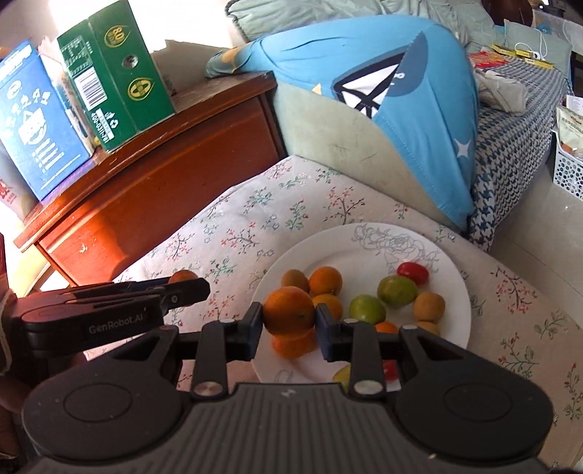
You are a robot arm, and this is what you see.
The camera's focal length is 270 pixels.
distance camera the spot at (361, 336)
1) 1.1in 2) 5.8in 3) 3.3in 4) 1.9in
3) 3.3in
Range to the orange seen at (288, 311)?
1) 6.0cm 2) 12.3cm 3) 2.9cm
2) 12.3cm
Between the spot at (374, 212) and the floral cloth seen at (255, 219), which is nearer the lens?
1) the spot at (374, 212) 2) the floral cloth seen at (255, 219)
1) the spot at (374, 212)
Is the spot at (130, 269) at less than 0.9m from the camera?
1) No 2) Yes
2) Yes
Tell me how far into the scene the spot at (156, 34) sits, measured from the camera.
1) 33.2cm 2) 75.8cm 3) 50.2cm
3) 50.2cm
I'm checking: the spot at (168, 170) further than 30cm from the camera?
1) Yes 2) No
1) Yes
